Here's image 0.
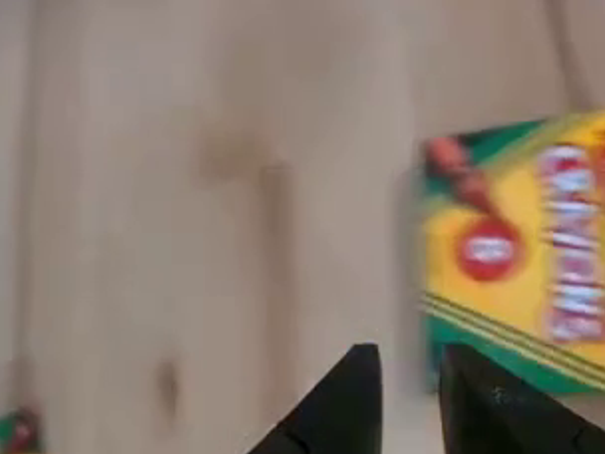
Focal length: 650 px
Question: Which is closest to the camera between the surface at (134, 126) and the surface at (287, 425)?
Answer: It's the surface at (287, 425).

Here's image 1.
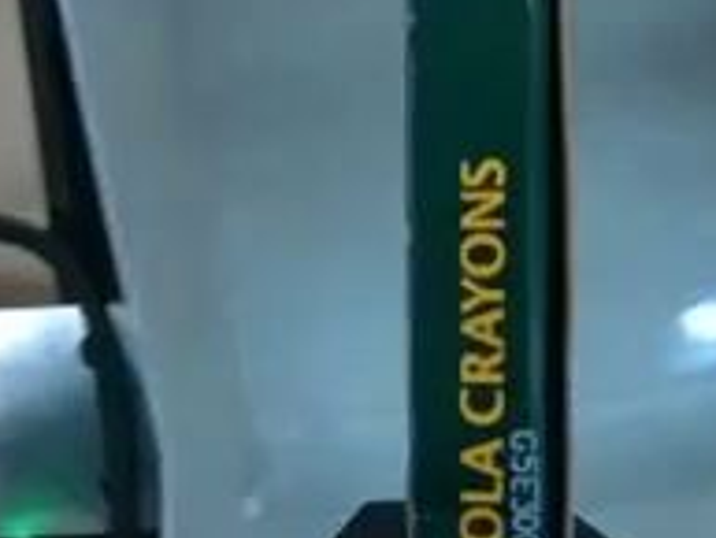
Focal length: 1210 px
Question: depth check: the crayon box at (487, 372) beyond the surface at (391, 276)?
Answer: No

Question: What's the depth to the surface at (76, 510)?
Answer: 10.1 inches or so.

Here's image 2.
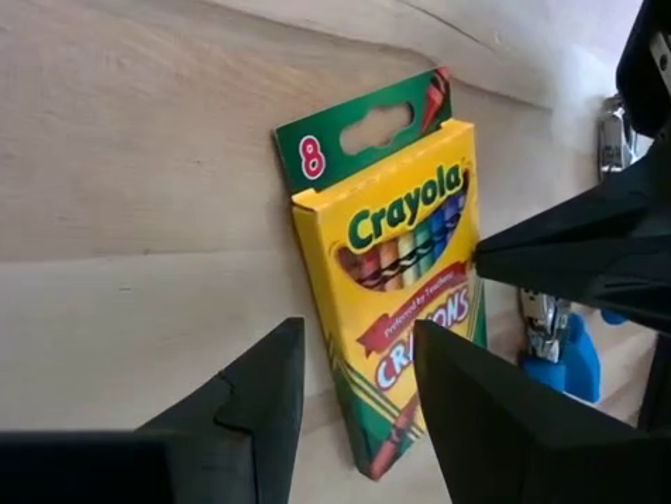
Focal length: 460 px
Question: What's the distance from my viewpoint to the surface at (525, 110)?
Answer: Close to 7.3 inches.

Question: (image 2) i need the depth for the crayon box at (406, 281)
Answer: Depth: 5.4 inches.

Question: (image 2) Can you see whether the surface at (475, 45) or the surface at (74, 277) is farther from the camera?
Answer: The surface at (475, 45) is the farther one.

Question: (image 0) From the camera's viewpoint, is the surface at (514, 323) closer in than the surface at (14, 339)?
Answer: Yes

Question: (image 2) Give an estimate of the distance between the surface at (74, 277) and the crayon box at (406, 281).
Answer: I get 3.5 inches.

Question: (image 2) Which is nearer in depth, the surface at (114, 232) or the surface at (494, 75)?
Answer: The closer one is the surface at (114, 232).

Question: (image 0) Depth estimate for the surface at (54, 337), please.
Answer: Roughly 9.5 inches from the viewpoint.

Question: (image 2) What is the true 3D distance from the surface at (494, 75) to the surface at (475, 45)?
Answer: Roughly 0.6 inches.

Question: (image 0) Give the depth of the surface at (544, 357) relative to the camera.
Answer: Maybe 5.9 inches.

